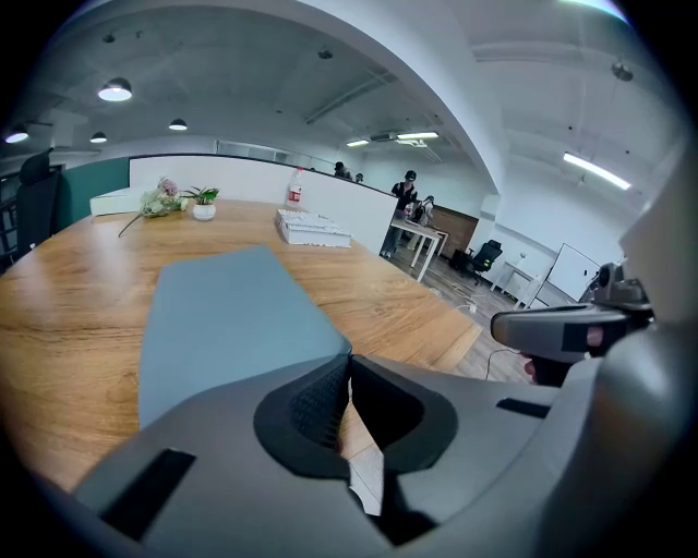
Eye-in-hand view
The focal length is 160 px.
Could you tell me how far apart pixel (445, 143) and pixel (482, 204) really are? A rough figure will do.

~1.8 m.

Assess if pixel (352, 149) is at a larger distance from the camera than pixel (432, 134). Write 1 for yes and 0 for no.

1

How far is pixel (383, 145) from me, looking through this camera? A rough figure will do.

~4.6 m.

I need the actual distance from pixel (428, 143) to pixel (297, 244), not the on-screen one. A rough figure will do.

~5.2 m.

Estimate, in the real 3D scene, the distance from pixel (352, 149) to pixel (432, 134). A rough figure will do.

~2.8 m.

